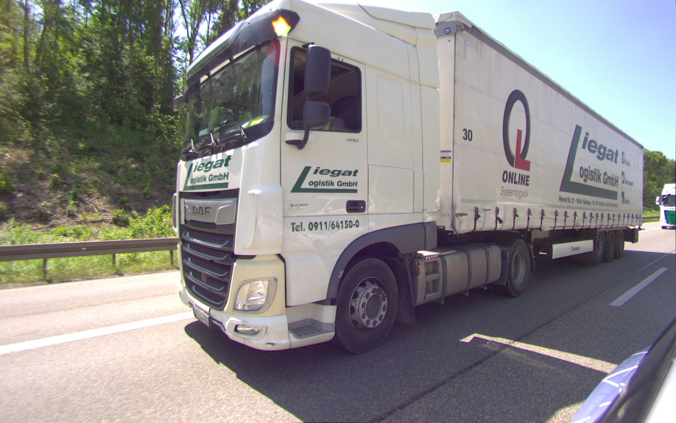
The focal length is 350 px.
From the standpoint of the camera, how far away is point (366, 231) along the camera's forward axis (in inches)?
140

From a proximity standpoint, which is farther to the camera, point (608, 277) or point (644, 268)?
point (644, 268)

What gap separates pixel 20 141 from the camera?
22.6 metres

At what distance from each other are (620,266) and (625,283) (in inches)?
108

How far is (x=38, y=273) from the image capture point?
7622mm

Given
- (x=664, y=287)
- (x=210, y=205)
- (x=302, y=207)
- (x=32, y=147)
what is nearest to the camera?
(x=302, y=207)

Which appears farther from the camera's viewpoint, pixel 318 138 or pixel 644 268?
pixel 644 268

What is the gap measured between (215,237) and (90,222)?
1608 centimetres

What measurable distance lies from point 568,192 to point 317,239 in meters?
6.77

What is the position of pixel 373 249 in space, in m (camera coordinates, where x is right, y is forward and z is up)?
(0.53, 4.66, -0.53)

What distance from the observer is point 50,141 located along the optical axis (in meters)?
23.3

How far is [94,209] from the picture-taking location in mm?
17912

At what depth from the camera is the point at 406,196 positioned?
402cm

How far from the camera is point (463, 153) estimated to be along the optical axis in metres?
4.77

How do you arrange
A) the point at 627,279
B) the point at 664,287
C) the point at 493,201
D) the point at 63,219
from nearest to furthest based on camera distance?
the point at 493,201
the point at 664,287
the point at 627,279
the point at 63,219

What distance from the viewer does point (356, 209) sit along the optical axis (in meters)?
3.54

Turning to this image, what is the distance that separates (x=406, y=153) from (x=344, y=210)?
3.81 feet

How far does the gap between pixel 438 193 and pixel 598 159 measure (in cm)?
734

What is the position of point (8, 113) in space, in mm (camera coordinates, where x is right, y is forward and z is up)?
(-24782, 26678, 6871)

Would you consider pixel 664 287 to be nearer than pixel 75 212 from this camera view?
Yes

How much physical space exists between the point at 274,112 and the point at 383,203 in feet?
4.78

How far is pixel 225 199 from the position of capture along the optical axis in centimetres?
394

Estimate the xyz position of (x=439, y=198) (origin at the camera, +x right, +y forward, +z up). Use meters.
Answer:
(1.34, 4.41, 0.10)
